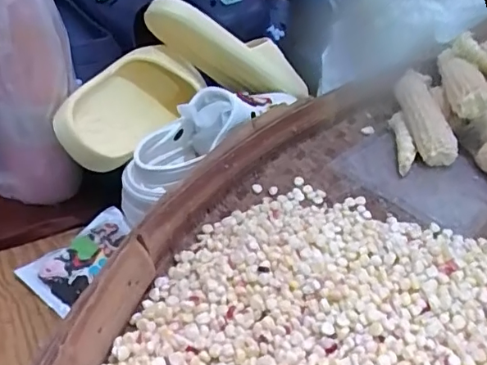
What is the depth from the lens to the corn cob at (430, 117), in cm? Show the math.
Opposite edges: (406, 72), (447, 166)
Actual span parallel to the image plane ≈ 11.6 cm
Span in pixels = sqrt((447 - 406)^2 + (166 - 72)^2) = 103 px
Focal length ≈ 520 px
Depth = focal length * actual span / span in pixels = 520 * 11.6 / 103 = 58.6 cm
